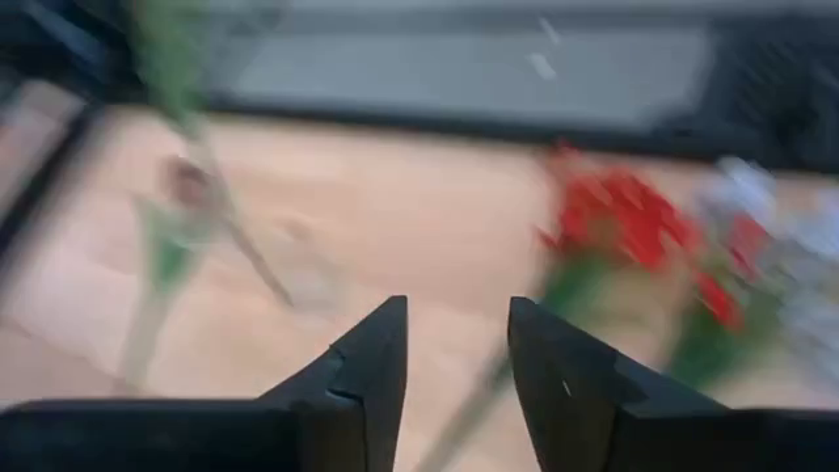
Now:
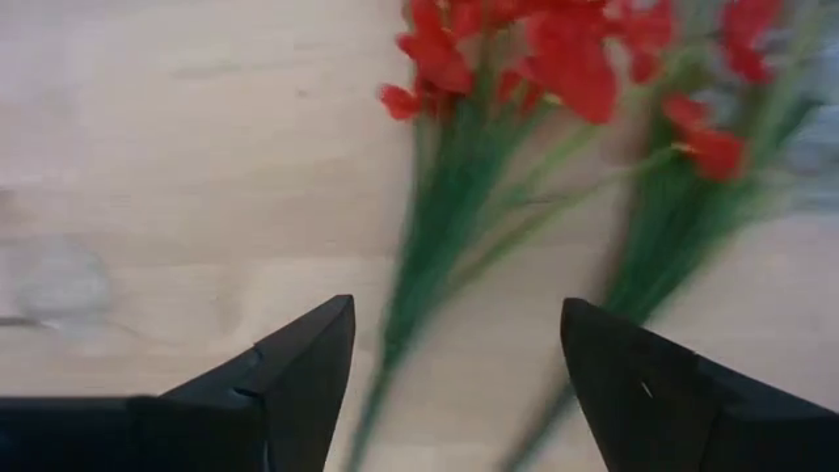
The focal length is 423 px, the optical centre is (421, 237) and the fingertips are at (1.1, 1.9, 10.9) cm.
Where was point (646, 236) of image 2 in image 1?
[677, 354]
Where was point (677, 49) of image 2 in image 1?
[707, 250]
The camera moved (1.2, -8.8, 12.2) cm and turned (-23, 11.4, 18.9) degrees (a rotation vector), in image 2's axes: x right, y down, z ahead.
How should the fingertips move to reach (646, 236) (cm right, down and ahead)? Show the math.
Match in image 1: (677, 354)
Lens distortion: small
Corrected for the turn = (677, 354) rotated by (23, -11.4, -18.9) degrees = (570, 112)
Shift in y = 112 - 236 = -124 px
Pixels from centre = 112 - 237 = -125 px
Depth = (focal length * move down - pixels from centre * move ahead) / shift = (423 * (-8.8) - (-125) * 12.2) / (-124) = (-3722.4 - (-1525)) / (-124) = -2197.4 / (-124) = 17.7 cm
Right of the camera = (x - centre x) * depth / focal length = (646 - 421) * 17.7 / 423 = 9.4 cm
Down from the camera = (y - centre y) * depth / focal length = (236 - 237) * 17.7 / 423 = 0.0 cm
Offset = (right, down, depth) - fingertips = (9.4, 0.0, 17.7) - (1.1, 1.9, 10.9) = (8.3, -1.9, 6.8) cm
Between the fingers? no
